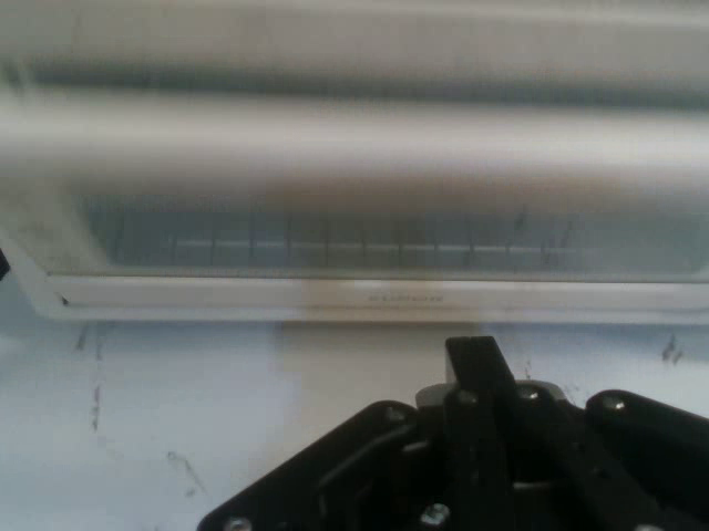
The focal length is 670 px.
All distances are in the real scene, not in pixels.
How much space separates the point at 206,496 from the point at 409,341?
152 mm

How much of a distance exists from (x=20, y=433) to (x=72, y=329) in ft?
0.226

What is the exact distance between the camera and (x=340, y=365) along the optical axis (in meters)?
0.414

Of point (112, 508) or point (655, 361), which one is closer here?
point (112, 508)

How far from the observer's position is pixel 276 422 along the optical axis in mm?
389

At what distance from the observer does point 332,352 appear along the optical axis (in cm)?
42.0

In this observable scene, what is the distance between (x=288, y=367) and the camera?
410 millimetres

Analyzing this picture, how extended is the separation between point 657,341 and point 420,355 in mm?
160

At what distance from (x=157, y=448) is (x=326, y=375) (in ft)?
0.341

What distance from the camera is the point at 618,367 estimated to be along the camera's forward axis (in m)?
0.431

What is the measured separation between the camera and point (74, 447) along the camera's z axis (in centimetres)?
37.1

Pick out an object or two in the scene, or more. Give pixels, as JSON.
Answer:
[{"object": "glass pane", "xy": [355, 238]}]

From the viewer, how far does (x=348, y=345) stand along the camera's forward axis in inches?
16.69

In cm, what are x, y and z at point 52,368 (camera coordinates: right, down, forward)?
(-17.8, 6.2, 39.8)

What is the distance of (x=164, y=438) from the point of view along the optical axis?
14.93 inches

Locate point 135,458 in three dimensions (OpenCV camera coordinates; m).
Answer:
(-0.121, 0.107, 0.371)
